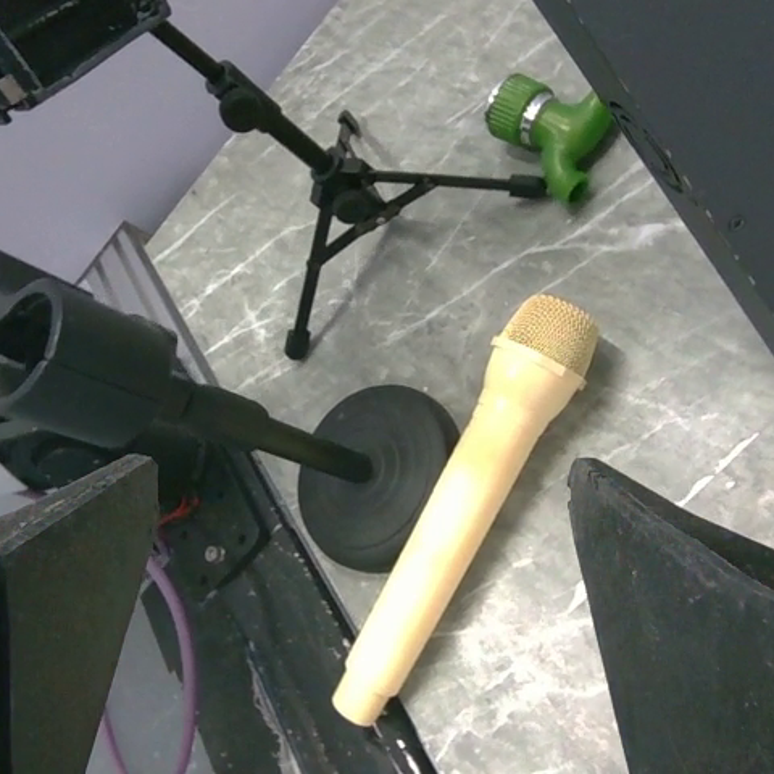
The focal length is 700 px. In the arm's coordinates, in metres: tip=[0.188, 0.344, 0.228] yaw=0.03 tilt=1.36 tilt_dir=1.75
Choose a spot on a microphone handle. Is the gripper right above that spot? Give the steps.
Microphone handle: at (503, 428)
Spot straight below the gripper: (655, 596)
Error right in the picture ≈ -0.049 m
Error up in the picture ≈ 0.077 m
Picture right, in the arm's axes = (cos(yaw), sin(yaw)) = (cos(0.03), sin(0.03)) = (1.000, 0.030)
Picture up, in the arm's axes = (-sin(yaw), cos(yaw)) = (-0.030, 1.000)
Move = error right · picture right + error up · picture up = -0.049 · (1.000, 0.030) + 0.077 · (-0.030, 1.000) = (-0.051, 0.076) m
New position = tip + move = (0.188, 0.344) + (-0.051, 0.076) = (0.137, 0.420) m
Length of the move = √((-0.051)² + 0.076²) = 0.092 m
Lined up (within 0.02 m)? 0.092 ≥ 0.02, so no
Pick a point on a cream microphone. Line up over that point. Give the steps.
Cream microphone: at (547, 342)
Spot straight below the gripper: (655, 596)
Error right in the picture ≈ -0.019 m
Error up in the picture ≈ 0.111 m
Picture right, in the arm's axes = (cos(yaw), sin(yaw)) = (cos(0.03), sin(0.03)) = (1.000, 0.030)
Picture up, in the arm's axes = (-sin(yaw), cos(yaw)) = (-0.030, 1.000)
Move = error right · picture right + error up · picture up = -0.019 · (1.000, 0.030) + 0.111 · (-0.030, 1.000) = (-0.022, 0.110) m
New position = tip + move = (0.188, 0.344) + (-0.022, 0.110) = (0.166, 0.454) m
Length of the move = √((-0.022)² + 0.110²) = 0.112 m
Lined up before the move (within 0.02 m)? 0.112 ≥ 0.02, so no
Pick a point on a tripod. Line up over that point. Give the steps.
Tripod: at (347, 200)
Spot straight below the gripper: (655, 596)
Error right in the picture ≈ -0.127 m
Error up in the picture ≈ 0.235 m
Picture right, in the arm's axes = (cos(yaw), sin(yaw)) = (cos(0.03), sin(0.03)) = (1.000, 0.030)
Picture up, in the arm's axes = (-sin(yaw), cos(yaw)) = (-0.030, 1.000)
Move = error right · picture right + error up · picture up = -0.127 · (1.000, 0.030) + 0.235 · (-0.030, 1.000) = (-0.134, 0.231) m
New position = tip + move = (0.188, 0.344) + (-0.134, 0.231) = (0.054, 0.575) m
Length of the move = √((-0.134)² + 0.231²) = 0.267 m
Lined up before the move (within 0.02 m)? 0.267 ≥ 0.02, so no
